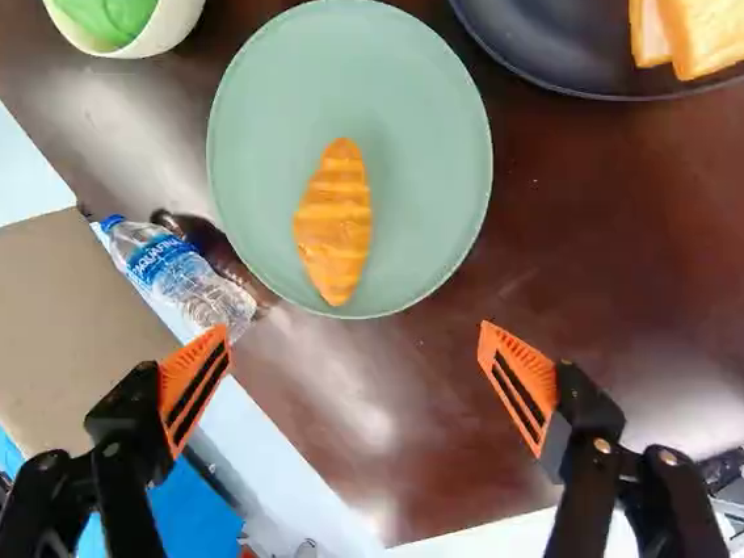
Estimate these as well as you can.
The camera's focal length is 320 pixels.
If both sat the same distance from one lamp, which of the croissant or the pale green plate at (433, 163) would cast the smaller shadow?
the croissant

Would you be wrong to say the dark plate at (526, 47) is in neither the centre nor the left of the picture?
no

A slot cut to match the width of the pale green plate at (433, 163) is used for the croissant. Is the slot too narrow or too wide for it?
too wide

